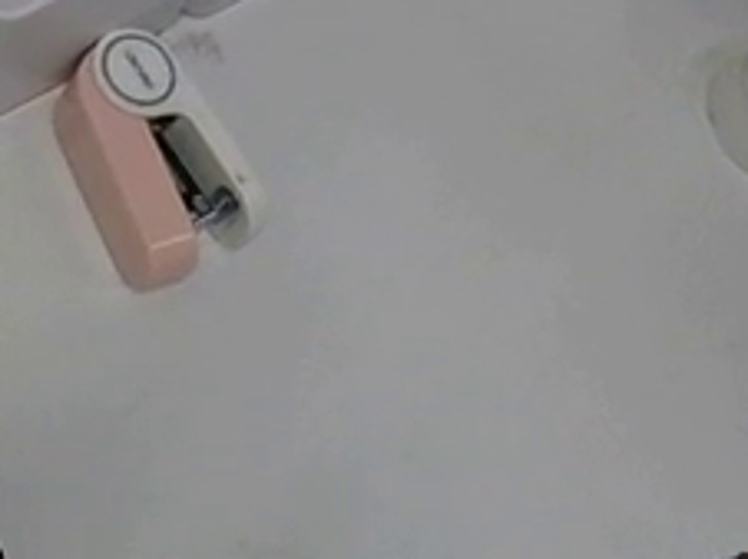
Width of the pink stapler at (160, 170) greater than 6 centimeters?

no

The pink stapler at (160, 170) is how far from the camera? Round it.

35 centimeters

